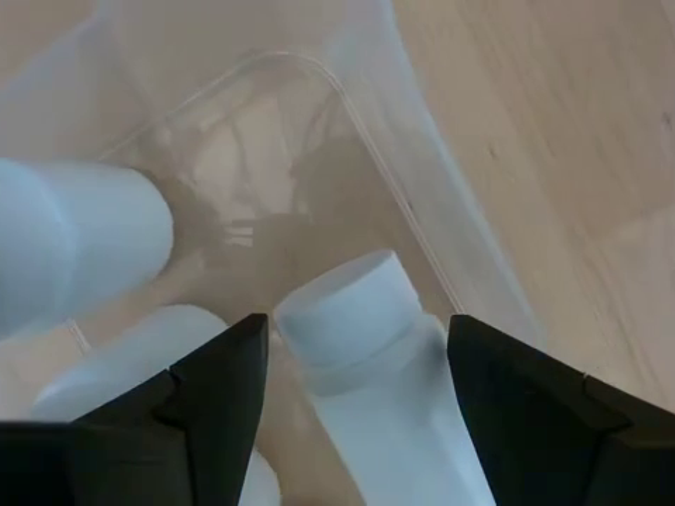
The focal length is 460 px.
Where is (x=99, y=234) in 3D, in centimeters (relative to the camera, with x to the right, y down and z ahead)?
(-5.7, -0.5, 10.5)

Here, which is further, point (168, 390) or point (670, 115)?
point (670, 115)

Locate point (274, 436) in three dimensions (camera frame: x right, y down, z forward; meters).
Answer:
(-0.022, 0.063, 0.155)

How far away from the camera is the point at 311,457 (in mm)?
156

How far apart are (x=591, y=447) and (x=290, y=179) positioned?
10.7 cm

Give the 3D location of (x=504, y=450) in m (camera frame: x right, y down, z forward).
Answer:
(0.029, 0.034, 0.081)

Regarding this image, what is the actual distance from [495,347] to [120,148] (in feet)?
0.408

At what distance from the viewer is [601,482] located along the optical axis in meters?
0.058

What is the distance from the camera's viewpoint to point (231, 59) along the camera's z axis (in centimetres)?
13.7

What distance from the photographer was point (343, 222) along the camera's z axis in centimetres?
14.4

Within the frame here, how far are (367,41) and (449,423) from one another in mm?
109

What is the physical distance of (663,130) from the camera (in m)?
0.140

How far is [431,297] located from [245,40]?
9.8 centimetres

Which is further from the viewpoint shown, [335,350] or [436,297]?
[436,297]

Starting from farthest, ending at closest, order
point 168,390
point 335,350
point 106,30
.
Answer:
point 106,30 > point 335,350 > point 168,390

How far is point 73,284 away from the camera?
0.099 metres

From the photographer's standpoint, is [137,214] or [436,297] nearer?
[137,214]

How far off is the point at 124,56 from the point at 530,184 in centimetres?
13.1

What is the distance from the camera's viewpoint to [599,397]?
0.067 meters

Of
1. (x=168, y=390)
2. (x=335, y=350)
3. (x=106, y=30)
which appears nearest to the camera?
(x=168, y=390)

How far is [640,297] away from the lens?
147mm

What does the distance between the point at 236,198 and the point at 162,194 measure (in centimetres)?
2.4

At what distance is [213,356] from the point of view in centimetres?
8.0
